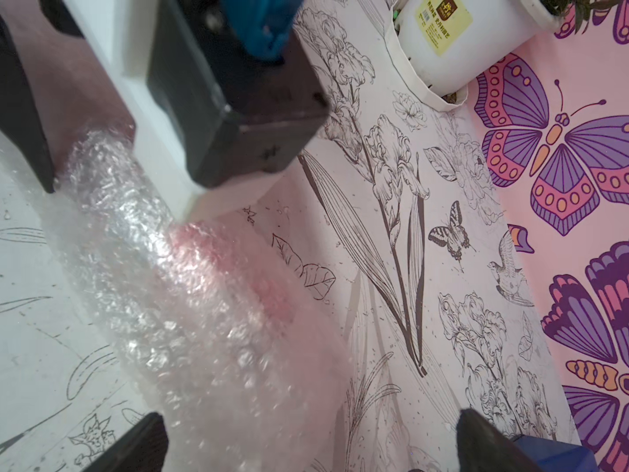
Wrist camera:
<question>Give me the in-plane correction for aiming the gripper at the potted plant at pixel 439,45. In metres, please. Digits only. Positive means right and down.</question>
<answer>0.158, -0.147</answer>
